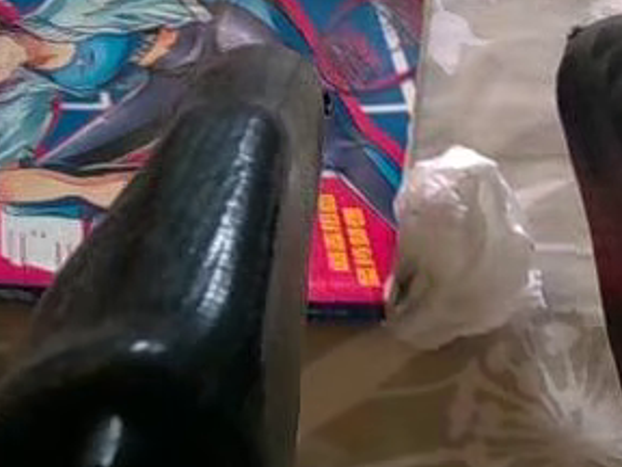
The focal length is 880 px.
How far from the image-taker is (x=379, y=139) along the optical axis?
289 millimetres

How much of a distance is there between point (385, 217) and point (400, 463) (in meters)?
0.078

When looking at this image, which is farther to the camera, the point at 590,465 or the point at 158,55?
the point at 158,55

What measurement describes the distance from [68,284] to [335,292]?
196 millimetres

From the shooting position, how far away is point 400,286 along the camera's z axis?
0.269m

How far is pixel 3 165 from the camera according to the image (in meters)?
0.315

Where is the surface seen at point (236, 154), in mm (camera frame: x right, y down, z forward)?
(-6, -6, 71)

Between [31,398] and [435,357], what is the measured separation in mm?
216

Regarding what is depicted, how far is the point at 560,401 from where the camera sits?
26.6 centimetres

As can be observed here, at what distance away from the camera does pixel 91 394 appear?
0.068 meters

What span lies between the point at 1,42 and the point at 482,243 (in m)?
0.201

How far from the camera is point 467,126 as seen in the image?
298 millimetres

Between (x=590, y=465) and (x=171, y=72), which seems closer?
(x=590, y=465)

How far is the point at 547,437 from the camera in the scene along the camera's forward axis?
26.8 cm

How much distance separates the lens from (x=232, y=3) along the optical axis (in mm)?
328

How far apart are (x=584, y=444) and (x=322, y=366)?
0.085 m

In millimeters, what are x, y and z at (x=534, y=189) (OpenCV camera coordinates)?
(75, -15, 285)

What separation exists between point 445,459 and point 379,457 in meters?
0.021

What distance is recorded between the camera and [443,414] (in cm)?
27.5

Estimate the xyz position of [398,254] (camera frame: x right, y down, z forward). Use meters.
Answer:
(0.028, 0.006, 0.270)
